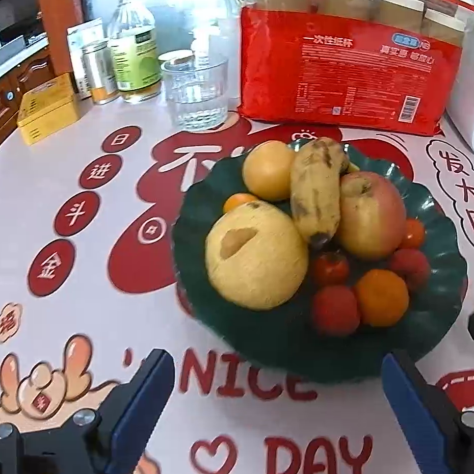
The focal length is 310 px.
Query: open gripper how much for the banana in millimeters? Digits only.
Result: 32
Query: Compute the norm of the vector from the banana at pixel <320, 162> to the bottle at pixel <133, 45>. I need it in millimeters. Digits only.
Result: 360
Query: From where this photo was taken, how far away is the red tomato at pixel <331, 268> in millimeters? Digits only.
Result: 211
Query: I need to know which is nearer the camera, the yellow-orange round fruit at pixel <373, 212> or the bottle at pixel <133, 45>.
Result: yellow-orange round fruit
